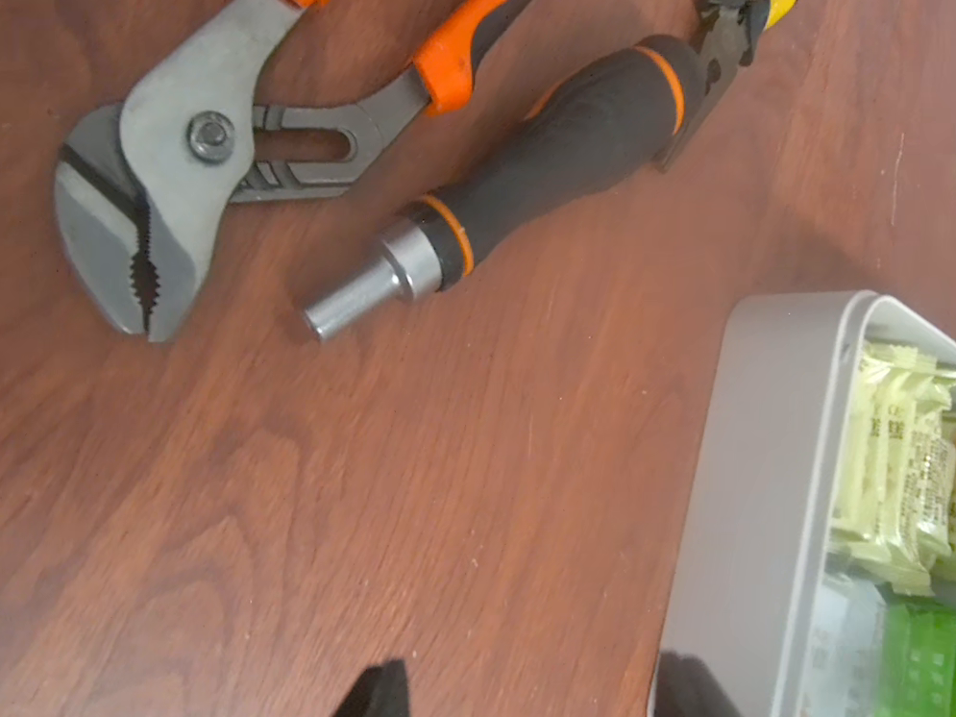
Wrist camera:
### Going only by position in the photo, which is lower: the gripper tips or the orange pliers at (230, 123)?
the gripper tips

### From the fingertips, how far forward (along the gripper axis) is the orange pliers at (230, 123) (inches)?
roughly 3.6 inches

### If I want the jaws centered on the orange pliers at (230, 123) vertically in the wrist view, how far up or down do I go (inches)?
up by 2.2 inches

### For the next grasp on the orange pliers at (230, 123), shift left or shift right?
left

